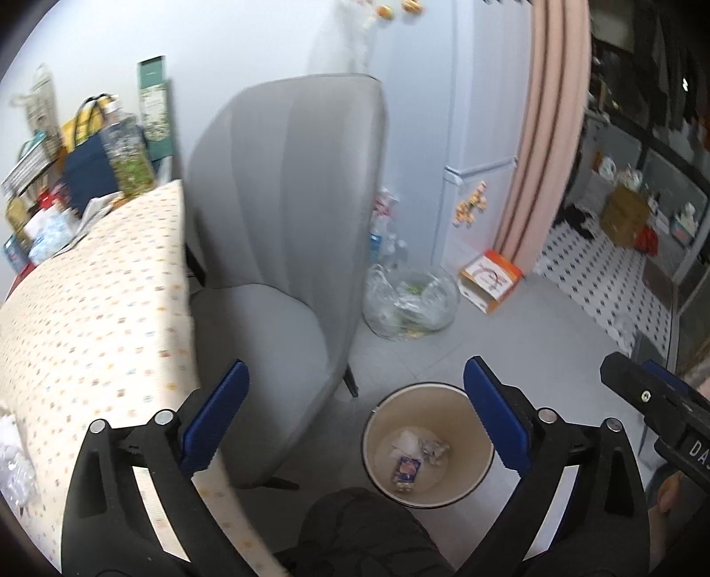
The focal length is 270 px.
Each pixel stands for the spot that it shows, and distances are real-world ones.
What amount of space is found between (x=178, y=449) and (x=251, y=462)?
0.427m

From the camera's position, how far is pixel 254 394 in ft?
1.490

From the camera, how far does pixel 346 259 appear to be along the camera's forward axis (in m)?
0.363

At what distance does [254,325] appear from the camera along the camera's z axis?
56.3 cm

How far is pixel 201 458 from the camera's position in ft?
0.197

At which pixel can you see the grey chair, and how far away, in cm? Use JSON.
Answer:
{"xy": [284, 213], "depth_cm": 51.3}

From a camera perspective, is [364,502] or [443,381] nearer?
[364,502]

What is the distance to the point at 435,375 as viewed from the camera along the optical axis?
918 mm

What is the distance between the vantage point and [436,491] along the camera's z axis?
1.463 feet

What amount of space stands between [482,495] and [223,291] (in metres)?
0.981

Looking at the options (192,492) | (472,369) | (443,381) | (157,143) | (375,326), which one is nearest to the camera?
(192,492)

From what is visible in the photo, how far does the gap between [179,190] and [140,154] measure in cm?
15.4

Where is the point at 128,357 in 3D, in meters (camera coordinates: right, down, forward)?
(-0.201, 0.065, 0.173)

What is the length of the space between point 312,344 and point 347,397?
448mm

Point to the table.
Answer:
(89, 311)

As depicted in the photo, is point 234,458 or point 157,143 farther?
point 157,143

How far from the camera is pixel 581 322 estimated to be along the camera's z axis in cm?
101.2

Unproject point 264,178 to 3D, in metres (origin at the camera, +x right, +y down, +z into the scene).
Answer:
(-0.179, -0.211, 0.494)

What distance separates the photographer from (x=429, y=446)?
0.572 m
